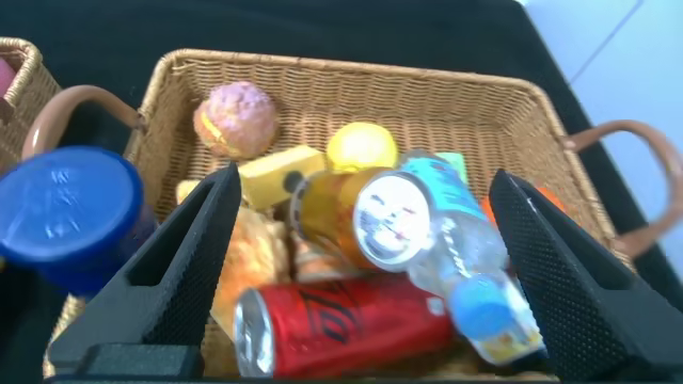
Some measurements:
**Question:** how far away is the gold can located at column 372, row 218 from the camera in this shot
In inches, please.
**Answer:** 7.5 inches

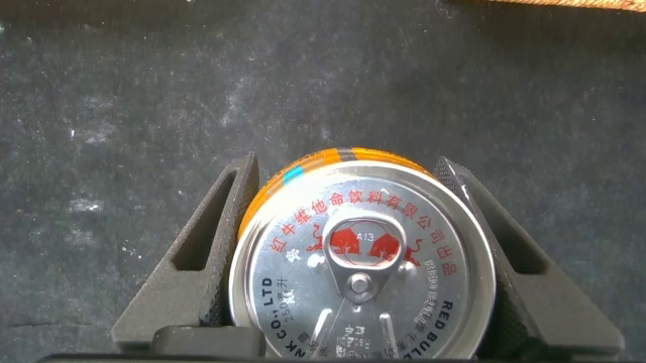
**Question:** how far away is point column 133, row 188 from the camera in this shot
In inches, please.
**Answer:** 6.2 inches

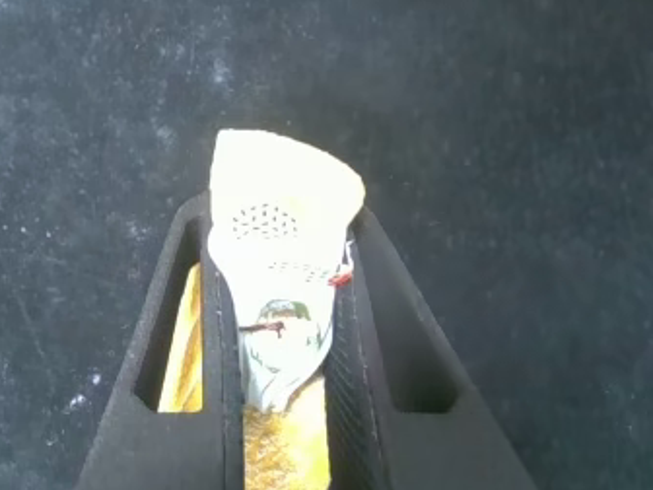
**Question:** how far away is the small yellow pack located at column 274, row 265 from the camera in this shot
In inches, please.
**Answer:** 3.9 inches

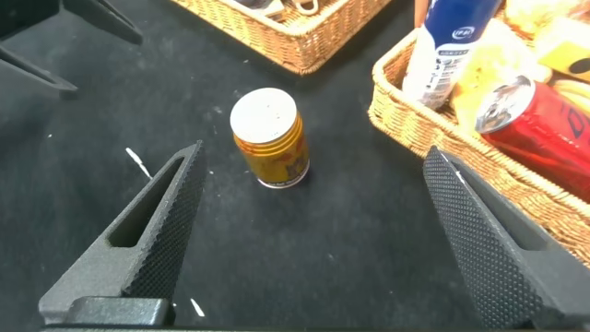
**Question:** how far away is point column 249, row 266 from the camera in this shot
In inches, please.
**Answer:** 11.6 inches

